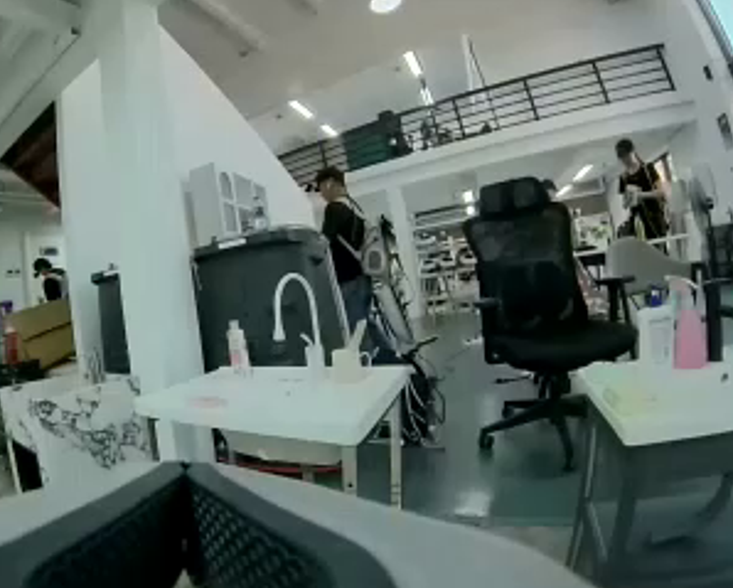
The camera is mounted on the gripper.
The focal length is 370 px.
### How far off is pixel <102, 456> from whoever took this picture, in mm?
The camera is 1057 mm from pixel <102, 456>.

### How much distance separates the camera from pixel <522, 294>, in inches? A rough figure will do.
About 71 in.

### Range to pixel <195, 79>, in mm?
Its depth is about 2929 mm.

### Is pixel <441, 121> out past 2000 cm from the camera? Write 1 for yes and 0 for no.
0

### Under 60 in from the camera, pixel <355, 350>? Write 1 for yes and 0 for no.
1

